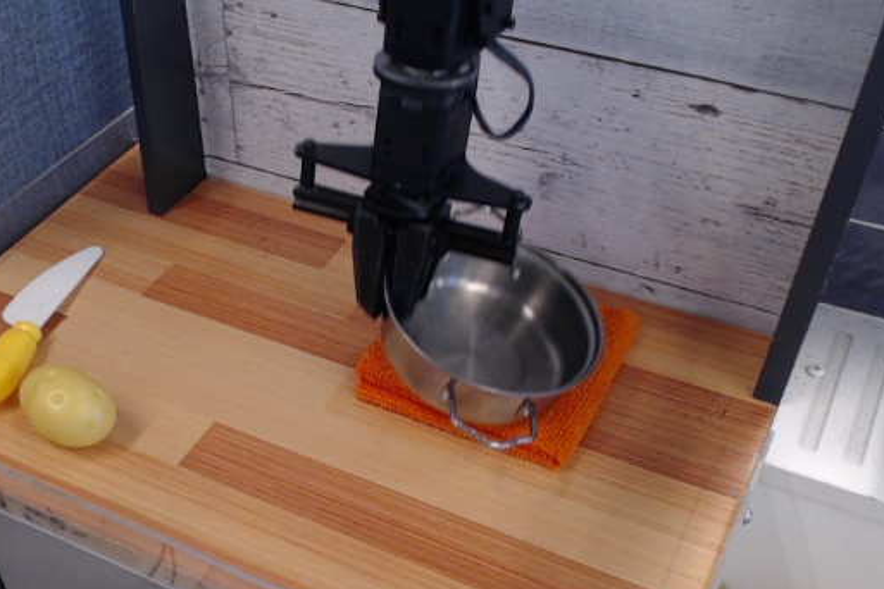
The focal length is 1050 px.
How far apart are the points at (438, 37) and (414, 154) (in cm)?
4.7
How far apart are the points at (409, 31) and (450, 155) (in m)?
0.06
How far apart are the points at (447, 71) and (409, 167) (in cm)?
4.2
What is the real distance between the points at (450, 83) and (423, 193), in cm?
4.7
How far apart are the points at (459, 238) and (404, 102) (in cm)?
6.2
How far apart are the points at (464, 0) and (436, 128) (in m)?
0.05
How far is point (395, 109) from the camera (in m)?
0.41
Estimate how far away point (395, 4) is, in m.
0.39
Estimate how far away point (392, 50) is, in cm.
39.8
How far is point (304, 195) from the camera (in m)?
0.45
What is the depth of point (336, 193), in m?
0.45
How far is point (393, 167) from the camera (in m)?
0.42
